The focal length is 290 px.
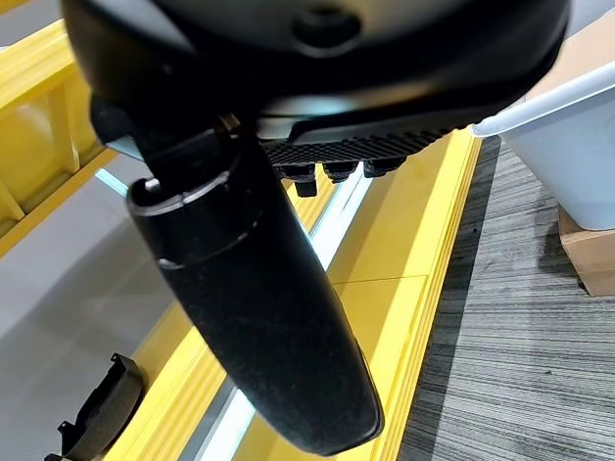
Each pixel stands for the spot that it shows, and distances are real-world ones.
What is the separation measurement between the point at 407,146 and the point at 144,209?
0.223 feet

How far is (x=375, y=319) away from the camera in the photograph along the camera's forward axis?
0.707 metres

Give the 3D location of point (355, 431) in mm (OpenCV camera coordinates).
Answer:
(15, 65, 93)

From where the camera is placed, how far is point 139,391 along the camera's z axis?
1.428ft

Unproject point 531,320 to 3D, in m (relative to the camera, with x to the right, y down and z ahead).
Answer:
(0.503, 0.203, 0.662)

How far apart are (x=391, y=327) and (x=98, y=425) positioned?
54.7 centimetres

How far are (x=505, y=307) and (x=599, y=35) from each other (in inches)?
22.47

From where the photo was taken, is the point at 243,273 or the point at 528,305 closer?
the point at 243,273

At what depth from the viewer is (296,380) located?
7.9 cm

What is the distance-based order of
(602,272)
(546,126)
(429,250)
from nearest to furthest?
(546,126) < (602,272) < (429,250)

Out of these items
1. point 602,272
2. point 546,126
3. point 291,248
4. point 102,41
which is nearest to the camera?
point 102,41

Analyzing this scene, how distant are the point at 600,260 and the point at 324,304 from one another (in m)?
0.679

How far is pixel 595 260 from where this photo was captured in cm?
52.6

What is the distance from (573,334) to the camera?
1.925 feet

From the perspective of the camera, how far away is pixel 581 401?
508 mm

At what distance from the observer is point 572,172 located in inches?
17.43

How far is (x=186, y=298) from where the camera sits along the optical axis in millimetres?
70

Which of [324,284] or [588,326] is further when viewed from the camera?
[588,326]

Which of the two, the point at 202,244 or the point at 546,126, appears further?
the point at 546,126

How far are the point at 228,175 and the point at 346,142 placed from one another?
0.032 metres

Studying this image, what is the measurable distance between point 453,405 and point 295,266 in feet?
2.542

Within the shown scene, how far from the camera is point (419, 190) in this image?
93.5 cm

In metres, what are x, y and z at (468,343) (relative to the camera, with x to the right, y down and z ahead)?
(0.398, 0.279, 0.727)
